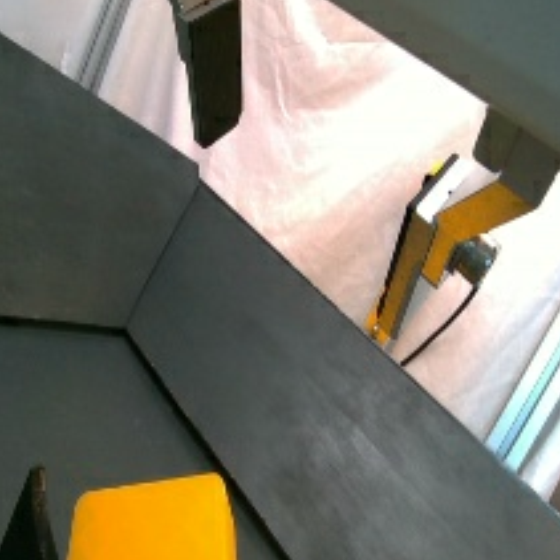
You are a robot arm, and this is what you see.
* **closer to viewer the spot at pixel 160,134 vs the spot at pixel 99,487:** spot at pixel 99,487
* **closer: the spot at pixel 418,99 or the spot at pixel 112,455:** spot at pixel 112,455
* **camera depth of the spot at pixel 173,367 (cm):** 45.2
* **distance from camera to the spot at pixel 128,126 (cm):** 51.7
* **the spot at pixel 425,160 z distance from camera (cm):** 56.4
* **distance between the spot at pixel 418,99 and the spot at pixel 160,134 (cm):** 51.3
